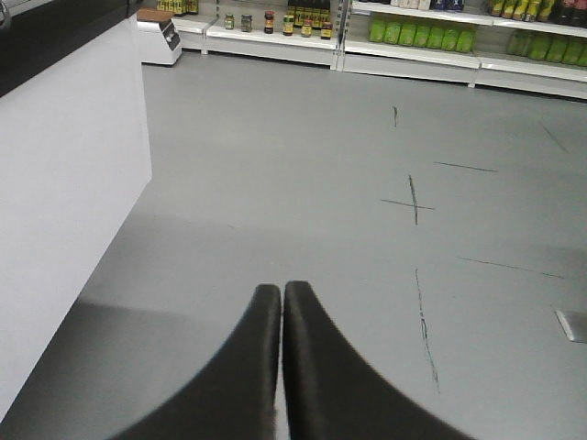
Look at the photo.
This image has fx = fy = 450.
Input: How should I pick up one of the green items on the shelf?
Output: Grip its sides gently, lift straight up
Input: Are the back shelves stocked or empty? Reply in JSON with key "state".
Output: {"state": "stocked"}
Input: What's the depth to point <575, 364>?
Output: Roughly 125.8 cm from the viewpoint.
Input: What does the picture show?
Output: A wide grey floor with thin dark lines, a large white surface on the left, shelves of colourful goods at the back, and dark gripper fingers at the bottom.
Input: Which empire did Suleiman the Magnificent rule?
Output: The Ottoman Empire
Input: Need the farther of point <578, 47> and point <69, 134> from the camera.
Output: Point <578, 47>.
Input: what is the distance from camera to point <583, 337> minus the distance to point <118, 76>
Output: About 37.5 cm.
Input: Measure how far point <130, 202> and the white panel at <64, 183> are from each other.
Output: The distance is about 34.3 cm.
